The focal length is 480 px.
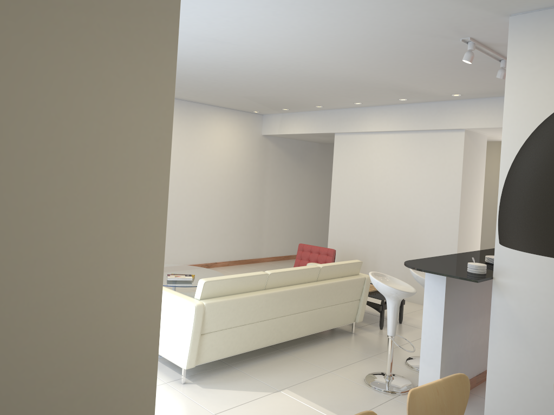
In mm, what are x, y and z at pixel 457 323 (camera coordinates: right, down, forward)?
(1597, 1024, 4299)

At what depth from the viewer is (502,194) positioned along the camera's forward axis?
1.37 m

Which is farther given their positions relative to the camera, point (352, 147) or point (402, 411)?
point (352, 147)

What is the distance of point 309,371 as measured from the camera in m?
4.75

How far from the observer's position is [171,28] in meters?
2.01

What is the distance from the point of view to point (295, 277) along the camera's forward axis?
5061 mm

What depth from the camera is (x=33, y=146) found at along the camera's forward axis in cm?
168

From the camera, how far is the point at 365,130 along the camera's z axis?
8298 millimetres

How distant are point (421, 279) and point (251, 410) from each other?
213cm

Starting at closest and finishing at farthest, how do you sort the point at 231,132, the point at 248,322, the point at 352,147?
the point at 248,322, the point at 352,147, the point at 231,132

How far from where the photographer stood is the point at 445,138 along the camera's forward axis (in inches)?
289

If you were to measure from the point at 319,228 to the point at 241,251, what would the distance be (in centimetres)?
247

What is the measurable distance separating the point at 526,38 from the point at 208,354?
12.0 feet

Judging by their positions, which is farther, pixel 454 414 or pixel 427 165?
pixel 427 165

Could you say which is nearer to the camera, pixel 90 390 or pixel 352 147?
pixel 90 390

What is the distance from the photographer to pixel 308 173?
11.4 meters

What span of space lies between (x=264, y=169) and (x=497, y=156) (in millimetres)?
4964

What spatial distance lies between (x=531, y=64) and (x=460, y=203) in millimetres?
3978

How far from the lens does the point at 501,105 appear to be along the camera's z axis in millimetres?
6646

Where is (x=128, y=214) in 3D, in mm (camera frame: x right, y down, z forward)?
(-605, 28, 1960)

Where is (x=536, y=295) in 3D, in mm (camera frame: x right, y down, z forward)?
(1840, 624, 3443)

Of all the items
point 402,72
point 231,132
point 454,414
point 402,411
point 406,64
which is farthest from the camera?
point 231,132

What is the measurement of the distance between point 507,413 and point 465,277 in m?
1.03
